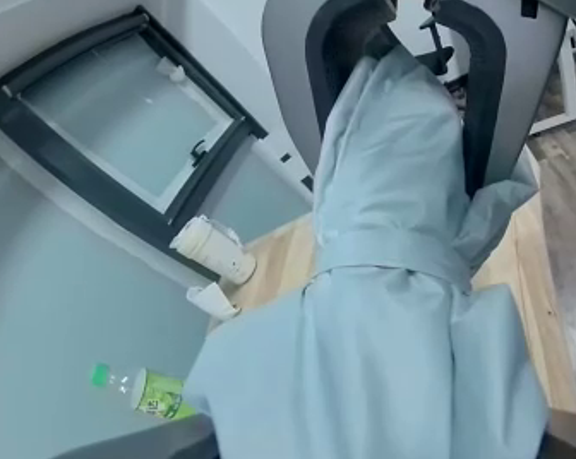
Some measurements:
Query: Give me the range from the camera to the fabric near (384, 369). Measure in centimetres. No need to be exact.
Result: about 5 cm
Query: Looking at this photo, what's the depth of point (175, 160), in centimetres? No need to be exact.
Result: about 118 cm
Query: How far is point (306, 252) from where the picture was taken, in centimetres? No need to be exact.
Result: about 52 cm
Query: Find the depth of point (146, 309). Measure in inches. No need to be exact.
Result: about 35 in
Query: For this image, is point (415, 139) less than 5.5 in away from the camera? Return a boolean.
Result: true
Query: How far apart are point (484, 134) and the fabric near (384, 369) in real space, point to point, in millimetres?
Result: about 97 mm
